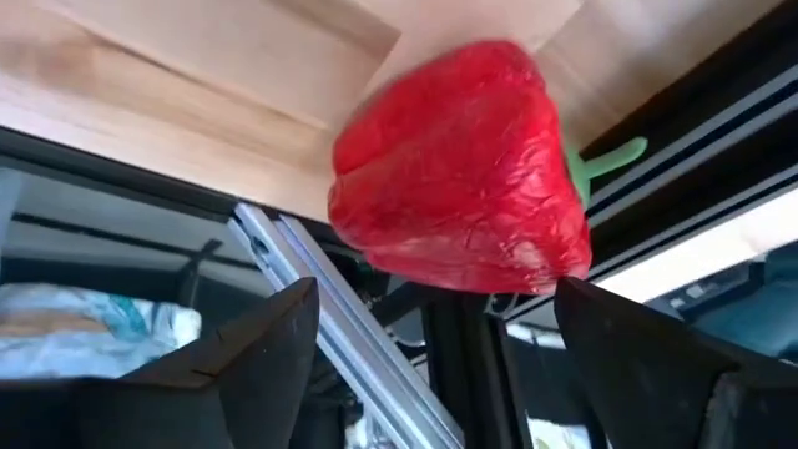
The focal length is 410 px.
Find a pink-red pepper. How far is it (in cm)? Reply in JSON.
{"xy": [456, 168], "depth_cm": 10.5}
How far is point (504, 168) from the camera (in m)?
0.099
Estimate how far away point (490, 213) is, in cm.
10.1
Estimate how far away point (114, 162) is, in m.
0.153
